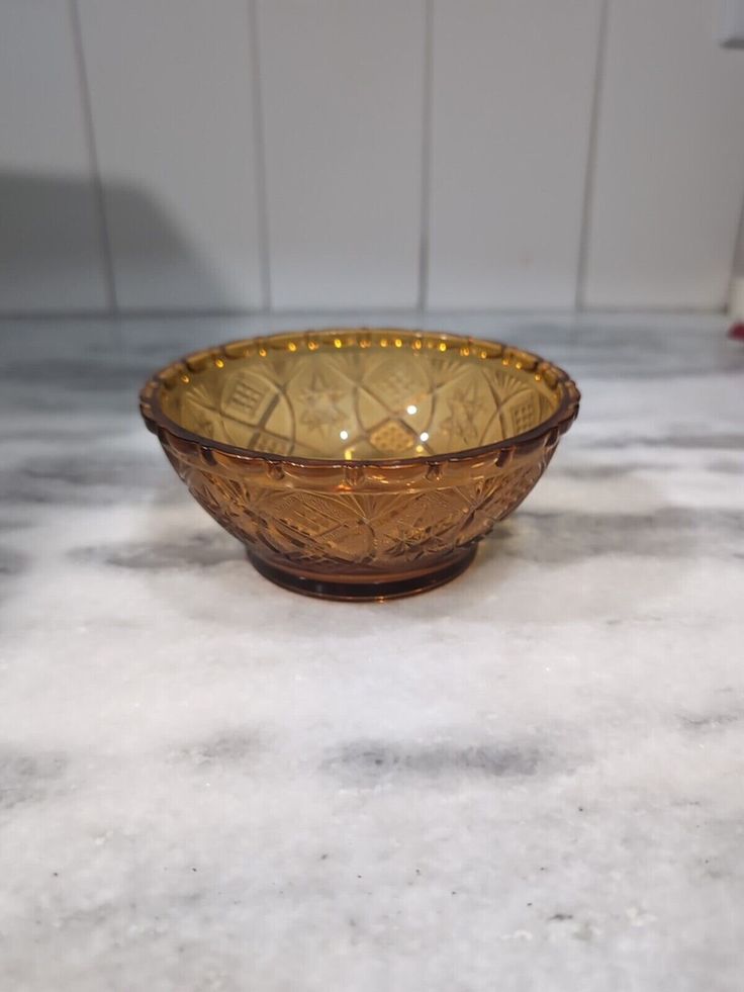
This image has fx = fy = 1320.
In this picture, how far from the camera is the bowl foot at x=369, y=583? Tell me briefly.
Answer: Measured from the camera, the bowl foot at x=369, y=583 is 397 millimeters away.
